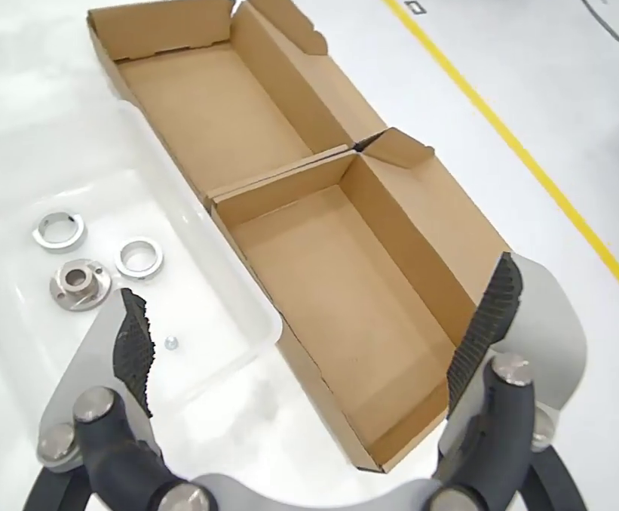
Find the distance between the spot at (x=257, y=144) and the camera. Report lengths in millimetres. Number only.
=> 531
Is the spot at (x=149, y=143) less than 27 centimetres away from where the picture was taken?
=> No
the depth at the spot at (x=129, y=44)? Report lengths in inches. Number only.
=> 20.4
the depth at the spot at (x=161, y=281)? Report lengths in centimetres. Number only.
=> 40.9
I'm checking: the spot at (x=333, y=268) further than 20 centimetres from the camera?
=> Yes
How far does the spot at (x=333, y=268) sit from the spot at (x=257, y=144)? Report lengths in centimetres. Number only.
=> 21.4
